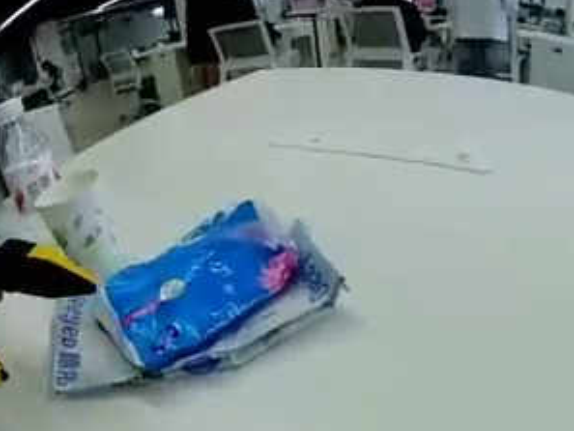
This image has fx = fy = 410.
(1) How far off is the spot at (273, 358) from whoever took this picture?
A) 10.8 centimeters
B) 5.0 centimeters
C) 2.3 centimeters
D) 23.5 centimeters
Solution: D
(2) Using depth, how far is the spot at (542, 114) from the spot at (273, 358)?
A) 65.9 centimeters
B) 33.3 centimeters
Solution: A
(3) When you look at this picture and think about how far things are from the camera, which would you say is nearer, the spot at (542, 114) or the spot at (472, 420)?
A) the spot at (472, 420)
B) the spot at (542, 114)
Solution: A
(4) Of the spot at (306, 383) and the spot at (259, 178), which sits deeper in the scene?
A) the spot at (306, 383)
B) the spot at (259, 178)
Solution: B
(5) From the camera, how far is the spot at (132, 258)?
A) 24.5 centimeters
B) 80.6 centimeters
C) 36.4 centimeters
D) 54.2 centimeters
Solution: C
(6) depth of the spot at (159, 72)
A) 128.5 centimeters
B) 71.8 centimeters
C) 411.7 centimeters
D) 230.0 centimeters
Solution: C
